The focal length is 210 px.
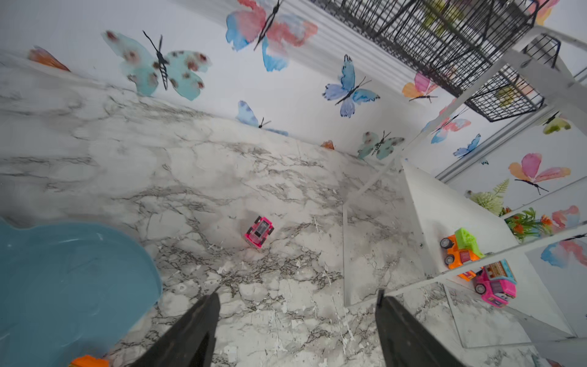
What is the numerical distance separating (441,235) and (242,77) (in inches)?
15.93

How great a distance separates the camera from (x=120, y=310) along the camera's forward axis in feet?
0.69

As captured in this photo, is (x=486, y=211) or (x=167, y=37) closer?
(x=167, y=37)

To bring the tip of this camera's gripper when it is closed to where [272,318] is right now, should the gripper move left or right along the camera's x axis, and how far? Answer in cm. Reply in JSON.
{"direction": "left", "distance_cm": 3.2}

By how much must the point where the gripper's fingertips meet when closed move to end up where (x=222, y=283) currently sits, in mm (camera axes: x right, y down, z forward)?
(-97, 69, 175)

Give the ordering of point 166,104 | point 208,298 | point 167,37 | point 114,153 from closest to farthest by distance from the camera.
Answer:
point 208,298 → point 114,153 → point 167,37 → point 166,104

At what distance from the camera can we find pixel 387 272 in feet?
1.37

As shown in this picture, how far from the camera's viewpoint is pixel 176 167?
33.1 centimetres

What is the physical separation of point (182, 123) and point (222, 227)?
0.21m

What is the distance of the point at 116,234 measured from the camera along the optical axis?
0.23 metres

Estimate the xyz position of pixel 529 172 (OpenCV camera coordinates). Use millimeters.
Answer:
(667, -40, 588)

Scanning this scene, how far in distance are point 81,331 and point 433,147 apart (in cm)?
82.2

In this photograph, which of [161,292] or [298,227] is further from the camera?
[298,227]

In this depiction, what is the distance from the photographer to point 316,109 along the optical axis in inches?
18.56

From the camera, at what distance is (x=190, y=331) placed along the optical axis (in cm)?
7.6

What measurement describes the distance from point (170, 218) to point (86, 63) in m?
0.28

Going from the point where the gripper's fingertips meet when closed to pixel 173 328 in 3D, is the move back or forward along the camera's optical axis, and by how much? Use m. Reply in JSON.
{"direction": "back", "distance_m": 0.026}

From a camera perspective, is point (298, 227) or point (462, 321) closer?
point (298, 227)

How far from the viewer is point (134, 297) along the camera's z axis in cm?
22.2

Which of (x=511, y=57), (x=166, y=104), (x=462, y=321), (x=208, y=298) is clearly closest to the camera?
(x=208, y=298)

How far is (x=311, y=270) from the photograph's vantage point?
0.34 m

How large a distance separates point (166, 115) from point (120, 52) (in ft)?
0.33

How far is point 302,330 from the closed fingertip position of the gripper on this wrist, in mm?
233

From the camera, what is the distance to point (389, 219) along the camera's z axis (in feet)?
1.70

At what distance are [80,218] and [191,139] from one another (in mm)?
190

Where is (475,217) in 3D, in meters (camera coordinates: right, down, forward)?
(0.313, 0.050, 0.360)

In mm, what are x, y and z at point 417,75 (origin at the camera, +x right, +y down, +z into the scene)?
(266, -229, 453)
